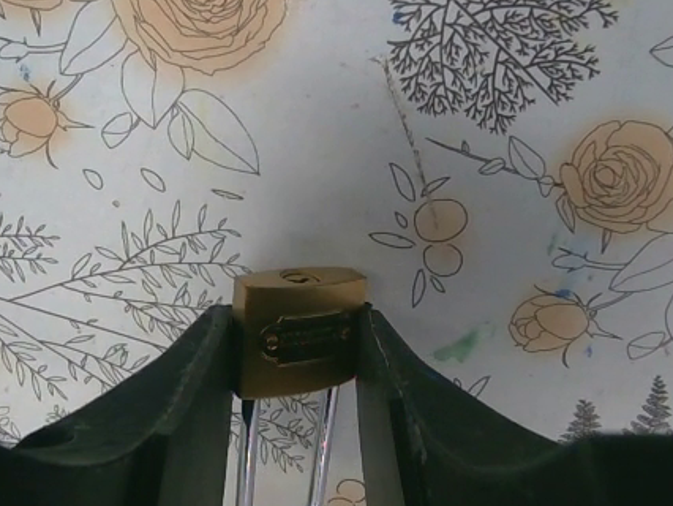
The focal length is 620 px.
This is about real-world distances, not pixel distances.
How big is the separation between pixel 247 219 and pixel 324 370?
0.043 m

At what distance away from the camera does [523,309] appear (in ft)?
0.519

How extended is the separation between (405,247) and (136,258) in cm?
6.9

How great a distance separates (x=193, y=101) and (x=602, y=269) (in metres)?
0.107

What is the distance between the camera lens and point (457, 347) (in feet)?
0.533

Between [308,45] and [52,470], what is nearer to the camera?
[52,470]

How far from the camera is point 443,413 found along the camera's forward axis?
8.5 centimetres

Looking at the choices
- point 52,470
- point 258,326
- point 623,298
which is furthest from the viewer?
point 623,298

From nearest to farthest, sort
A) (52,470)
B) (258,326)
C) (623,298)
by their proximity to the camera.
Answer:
1. (52,470)
2. (258,326)
3. (623,298)

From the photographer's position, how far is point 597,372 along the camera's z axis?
0.535ft

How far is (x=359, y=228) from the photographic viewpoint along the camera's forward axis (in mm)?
153

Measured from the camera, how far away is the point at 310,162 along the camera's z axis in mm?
148

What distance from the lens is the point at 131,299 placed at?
162mm

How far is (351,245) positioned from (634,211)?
0.067 meters

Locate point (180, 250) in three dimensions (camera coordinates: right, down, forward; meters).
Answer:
(-0.040, -0.001, 0.157)

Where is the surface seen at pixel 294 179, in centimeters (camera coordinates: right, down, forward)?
(-1.0, -1.8, 15.0)

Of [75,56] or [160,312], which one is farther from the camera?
[160,312]

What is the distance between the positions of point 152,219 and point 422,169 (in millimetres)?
68

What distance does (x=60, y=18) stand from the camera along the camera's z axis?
0.139 metres

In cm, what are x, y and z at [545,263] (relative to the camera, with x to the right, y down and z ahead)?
(5.1, 0.2, 15.4)

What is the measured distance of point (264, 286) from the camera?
12.9 cm

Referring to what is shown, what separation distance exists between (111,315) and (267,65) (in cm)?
7.8

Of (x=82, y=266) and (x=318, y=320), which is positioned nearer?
(x=318, y=320)
